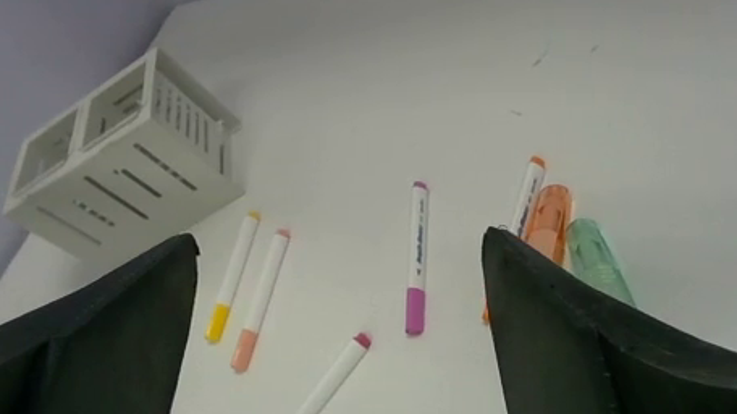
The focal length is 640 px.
**How much further along its pointing direction must the tool tip go to reach the level of the magenta-ended pen seen at [311, 409] (cm)? Number only.**
7.1

**Robot, how far are your fingertips from the yellow-ended pen seen at [231, 275] (cm)? Number only.**
43.4

**distance from fingertips to the mint marker seen at [595, 261] (cm)? Number only.**
26.9

**How big is the gap between the gripper tips and the stubby orange marker seen at [550, 223] (cm)? Number only.**
28.6

**lateral delta fingertips to the peach-ended pen seen at [262, 299]
Measure in cm. Number only. Count right as positive.**
-7.5

